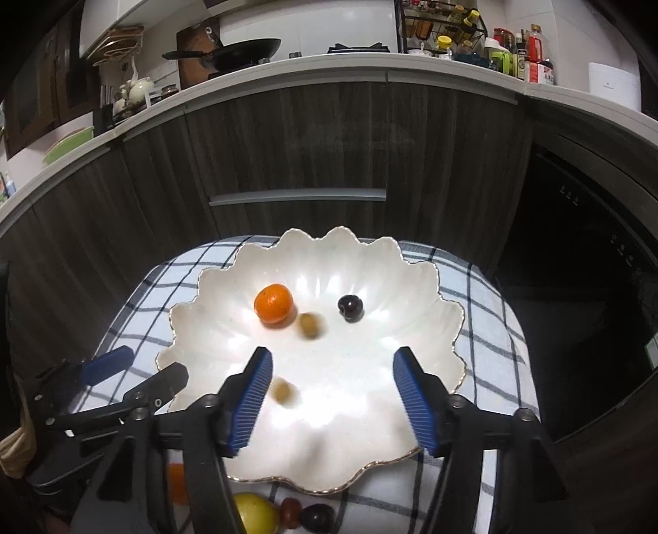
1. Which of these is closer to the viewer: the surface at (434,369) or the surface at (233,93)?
That would be the surface at (434,369).
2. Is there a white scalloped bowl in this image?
yes
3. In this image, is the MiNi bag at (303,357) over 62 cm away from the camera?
I can't spot any MiNi bag.
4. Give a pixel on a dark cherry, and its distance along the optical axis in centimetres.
(350,307), 27.2 cm
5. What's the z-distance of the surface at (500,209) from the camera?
The depth is 62.1 cm.
